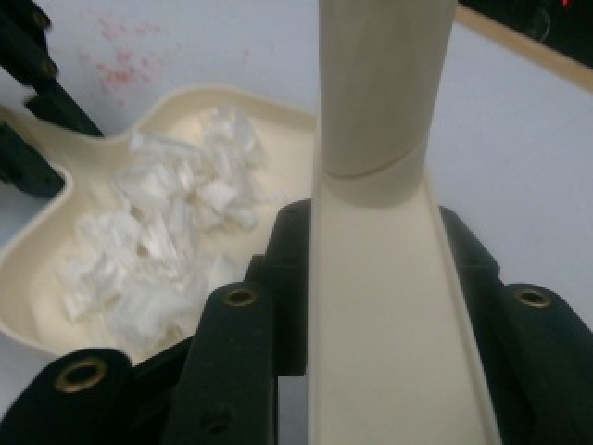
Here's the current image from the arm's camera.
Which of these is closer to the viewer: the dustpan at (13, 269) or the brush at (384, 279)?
the brush
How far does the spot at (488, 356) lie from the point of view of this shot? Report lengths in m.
roughly 0.067 m
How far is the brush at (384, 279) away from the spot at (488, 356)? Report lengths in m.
roughly 0.023 m
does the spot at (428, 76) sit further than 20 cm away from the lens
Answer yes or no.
no
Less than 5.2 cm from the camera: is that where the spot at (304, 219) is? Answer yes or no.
no
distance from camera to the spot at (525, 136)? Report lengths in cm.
roughly 27.7 cm
